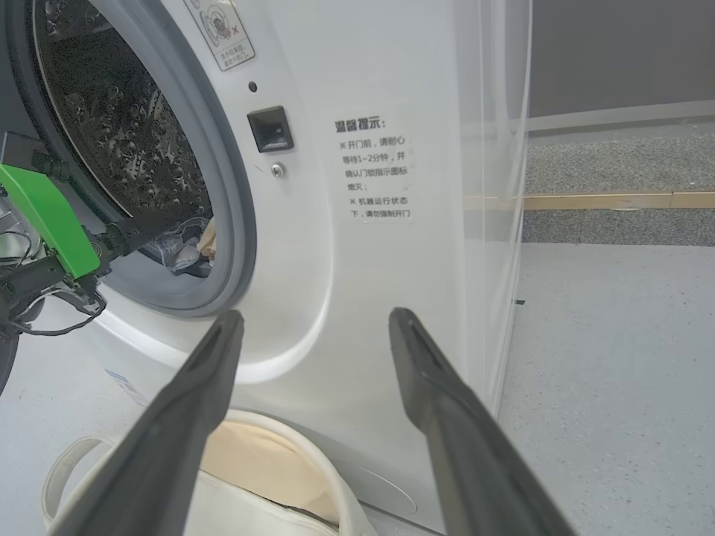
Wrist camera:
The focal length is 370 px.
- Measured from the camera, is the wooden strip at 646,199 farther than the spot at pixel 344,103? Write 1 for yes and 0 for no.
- 1
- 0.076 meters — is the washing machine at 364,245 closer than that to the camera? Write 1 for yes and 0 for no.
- 0
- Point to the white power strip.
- No white power strip in view, so I can't say.
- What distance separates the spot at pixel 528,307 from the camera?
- 0.687 meters
